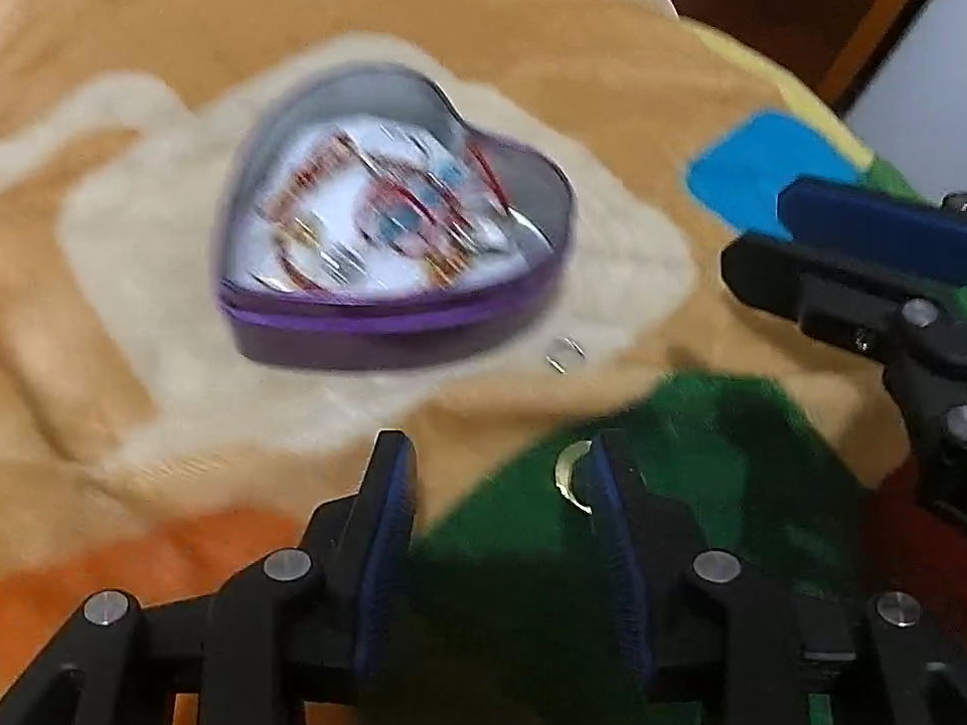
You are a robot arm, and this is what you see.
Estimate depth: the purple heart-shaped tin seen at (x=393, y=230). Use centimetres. 17.3 centimetres.
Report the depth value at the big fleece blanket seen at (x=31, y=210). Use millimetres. 163 millimetres.
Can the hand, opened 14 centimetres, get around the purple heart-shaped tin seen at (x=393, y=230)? Yep.
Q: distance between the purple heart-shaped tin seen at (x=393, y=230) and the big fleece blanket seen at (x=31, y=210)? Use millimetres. 129 millimetres.
